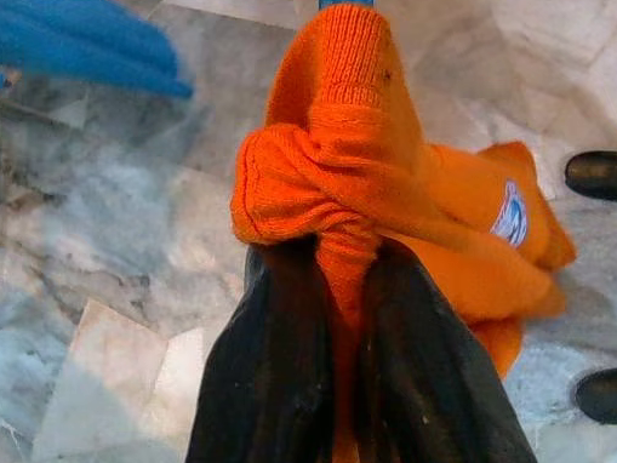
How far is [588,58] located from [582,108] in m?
0.079

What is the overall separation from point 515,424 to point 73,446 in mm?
1036

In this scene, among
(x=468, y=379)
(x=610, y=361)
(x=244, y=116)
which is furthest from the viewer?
(x=244, y=116)

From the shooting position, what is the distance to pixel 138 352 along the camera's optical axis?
88.6cm

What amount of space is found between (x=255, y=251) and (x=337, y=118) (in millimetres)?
26

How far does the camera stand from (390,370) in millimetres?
63

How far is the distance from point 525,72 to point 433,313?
0.792 metres

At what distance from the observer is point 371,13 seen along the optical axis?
8.1 cm

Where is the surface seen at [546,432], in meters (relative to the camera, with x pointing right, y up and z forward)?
(0.315, -0.266, 0.660)

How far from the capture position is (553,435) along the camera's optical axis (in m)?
0.657

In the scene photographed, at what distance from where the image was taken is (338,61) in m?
0.079

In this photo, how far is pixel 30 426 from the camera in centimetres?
94.7

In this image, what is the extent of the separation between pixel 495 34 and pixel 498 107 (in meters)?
0.124

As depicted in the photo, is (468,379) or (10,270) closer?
(468,379)

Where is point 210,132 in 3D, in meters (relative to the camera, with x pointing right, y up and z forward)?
(-0.182, 0.184, 0.894)

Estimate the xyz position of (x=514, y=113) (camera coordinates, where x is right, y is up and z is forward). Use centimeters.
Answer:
(31.3, 18.0, 74.1)

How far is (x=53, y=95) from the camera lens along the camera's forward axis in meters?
1.027

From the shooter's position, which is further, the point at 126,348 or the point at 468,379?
the point at 126,348

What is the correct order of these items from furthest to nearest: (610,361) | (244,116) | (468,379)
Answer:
(244,116) > (610,361) > (468,379)

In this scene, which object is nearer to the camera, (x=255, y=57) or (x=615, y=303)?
(x=615, y=303)

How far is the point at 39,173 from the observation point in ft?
3.316

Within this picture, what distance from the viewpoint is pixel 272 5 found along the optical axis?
2.941 feet

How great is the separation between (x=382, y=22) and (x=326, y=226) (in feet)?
0.118
